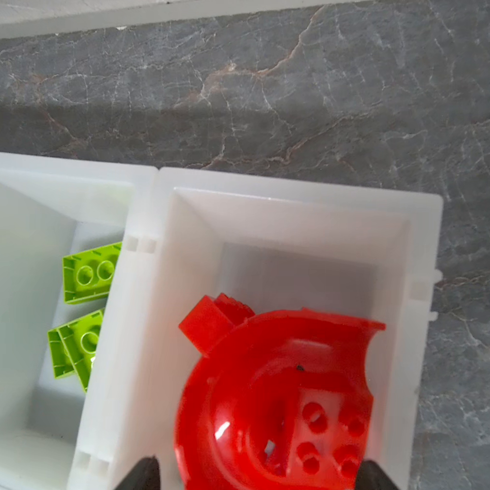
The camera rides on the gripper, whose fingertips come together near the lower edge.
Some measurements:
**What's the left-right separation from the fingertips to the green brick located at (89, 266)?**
left 11.2 cm

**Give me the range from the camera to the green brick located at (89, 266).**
approximately 22.2 cm

